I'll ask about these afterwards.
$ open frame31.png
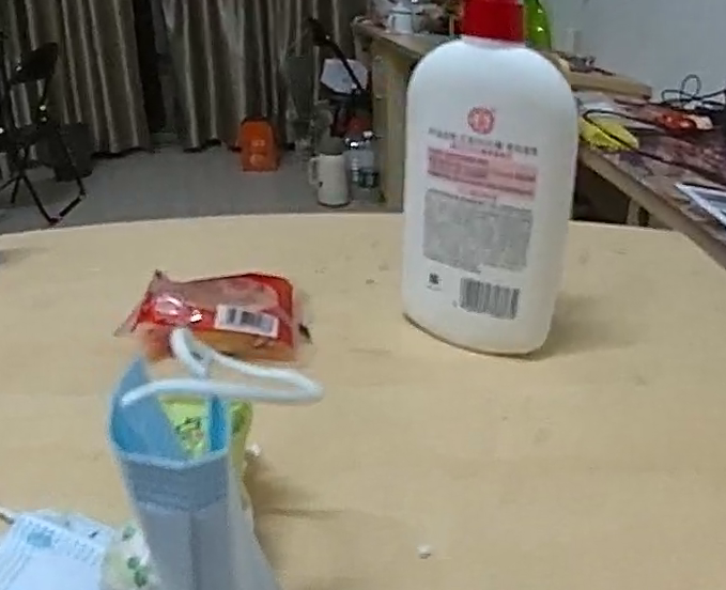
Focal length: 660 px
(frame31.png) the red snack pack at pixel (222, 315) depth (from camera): 0.295 m
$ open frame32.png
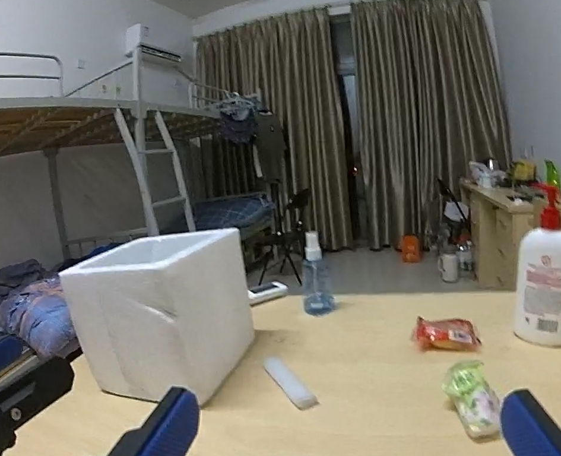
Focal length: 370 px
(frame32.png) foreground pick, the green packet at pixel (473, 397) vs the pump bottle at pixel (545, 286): The green packet
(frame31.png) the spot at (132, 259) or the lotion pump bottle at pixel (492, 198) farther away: The spot at (132, 259)
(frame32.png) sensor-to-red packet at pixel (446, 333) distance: 0.382 m
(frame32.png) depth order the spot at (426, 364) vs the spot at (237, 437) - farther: The spot at (426, 364)
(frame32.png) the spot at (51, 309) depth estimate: 1.238 m
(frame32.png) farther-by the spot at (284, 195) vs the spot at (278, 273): 0.615 m
